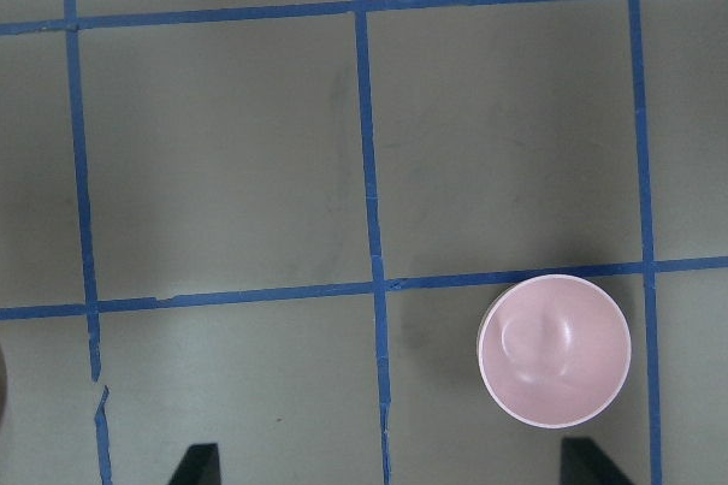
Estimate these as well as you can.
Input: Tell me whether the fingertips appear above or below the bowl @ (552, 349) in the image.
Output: below
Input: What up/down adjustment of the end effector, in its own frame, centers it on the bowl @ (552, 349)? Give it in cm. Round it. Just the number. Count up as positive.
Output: -6
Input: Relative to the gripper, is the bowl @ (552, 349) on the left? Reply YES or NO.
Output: NO
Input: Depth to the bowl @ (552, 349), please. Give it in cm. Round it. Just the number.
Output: 48
